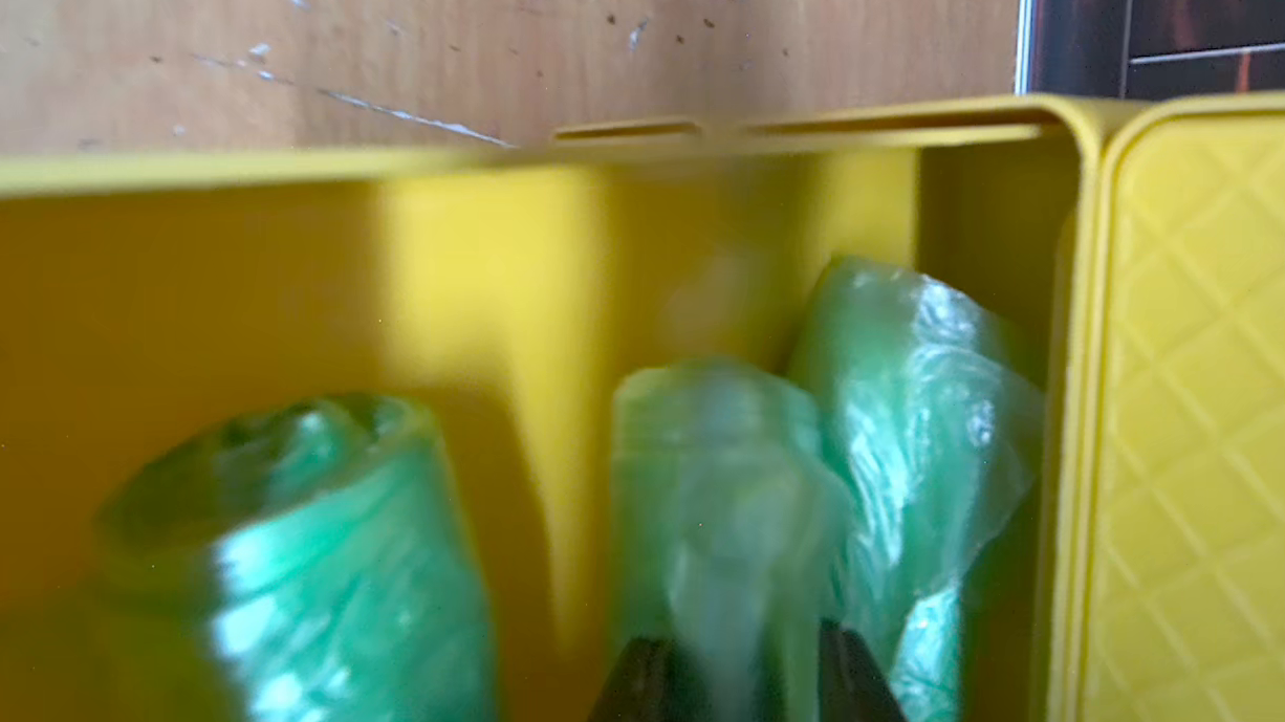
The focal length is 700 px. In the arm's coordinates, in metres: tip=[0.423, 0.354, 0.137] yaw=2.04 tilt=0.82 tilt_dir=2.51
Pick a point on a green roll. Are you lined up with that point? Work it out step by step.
Green roll: pixel (298, 642)
Spot straight below the gripper: (731, 675)
Gap right in the picture ≈ -0.046 m
Gap up in the picture ≈ 0.016 m
Picture right, in the arm's axes = (cos(yaw), sin(yaw)) = (cos(2.04), sin(2.04)) = (-0.452, 0.892)
Picture up, in the arm's axes = (-sin(yaw), cos(yaw)) = (-0.892, -0.452)
Move = gap right · picture right + gap up · picture up = -0.046 · (-0.452, 0.892) + 0.016 · (-0.892, -0.452) = (0.007, -0.048) m
New position = tip + move = (0.423, 0.354) + (0.007, -0.048) = (0.430, 0.306) m
Distance to move = √(0.007² + (-0.048)²) = 0.049 m
Lined up (within 0.02 m)? 0.049 ≥ 0.02, so no
